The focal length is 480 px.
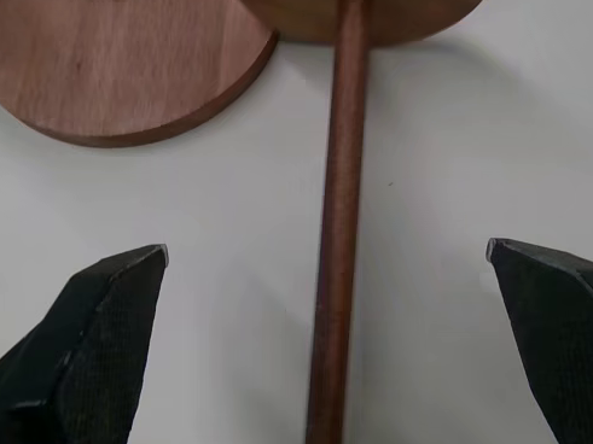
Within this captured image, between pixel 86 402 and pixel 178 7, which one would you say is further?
pixel 178 7

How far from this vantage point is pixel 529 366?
8.7cm

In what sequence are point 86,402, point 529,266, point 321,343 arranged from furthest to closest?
1. point 321,343
2. point 529,266
3. point 86,402

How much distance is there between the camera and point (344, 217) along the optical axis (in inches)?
4.97

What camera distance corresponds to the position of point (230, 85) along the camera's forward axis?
7.51 inches

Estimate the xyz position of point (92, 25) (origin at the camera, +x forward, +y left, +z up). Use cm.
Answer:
(19.8, 8.7, 8.4)

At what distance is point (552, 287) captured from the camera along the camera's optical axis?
0.262 ft

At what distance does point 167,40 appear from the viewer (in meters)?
0.196

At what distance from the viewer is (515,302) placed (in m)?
0.093

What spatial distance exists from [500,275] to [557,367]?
0.025 meters

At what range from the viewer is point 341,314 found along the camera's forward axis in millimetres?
120

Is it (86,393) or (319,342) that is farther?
(319,342)

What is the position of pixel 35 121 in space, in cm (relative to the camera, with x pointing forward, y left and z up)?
(18.6, 10.5, 4.0)

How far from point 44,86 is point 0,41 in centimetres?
3.1

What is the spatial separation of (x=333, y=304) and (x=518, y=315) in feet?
0.144

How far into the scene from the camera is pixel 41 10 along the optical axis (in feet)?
0.656

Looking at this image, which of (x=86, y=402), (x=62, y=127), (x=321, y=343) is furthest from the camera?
(x=62, y=127)

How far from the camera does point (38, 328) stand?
6.4 centimetres

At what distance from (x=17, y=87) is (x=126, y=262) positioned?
15.0 cm

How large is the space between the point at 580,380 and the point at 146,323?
0.238ft

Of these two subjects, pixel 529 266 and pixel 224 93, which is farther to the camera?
pixel 224 93

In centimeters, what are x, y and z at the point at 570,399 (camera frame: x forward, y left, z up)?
(7.5, -4.2, -2.8)

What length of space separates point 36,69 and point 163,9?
0.059 metres
